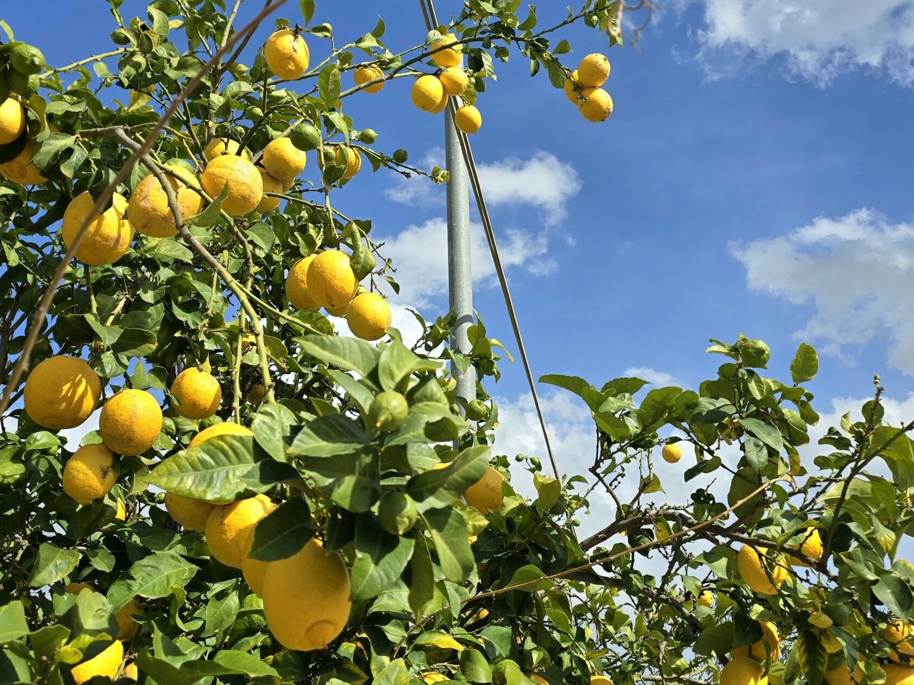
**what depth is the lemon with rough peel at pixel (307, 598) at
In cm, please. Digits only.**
73.5

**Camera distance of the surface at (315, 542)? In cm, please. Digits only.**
75.8

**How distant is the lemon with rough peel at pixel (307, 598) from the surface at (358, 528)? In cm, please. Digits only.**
7.1

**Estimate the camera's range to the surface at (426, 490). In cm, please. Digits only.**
72.2

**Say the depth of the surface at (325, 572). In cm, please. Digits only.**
74.1

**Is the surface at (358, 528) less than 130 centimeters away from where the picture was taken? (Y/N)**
Y

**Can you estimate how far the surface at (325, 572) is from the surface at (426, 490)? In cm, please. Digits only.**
9.9

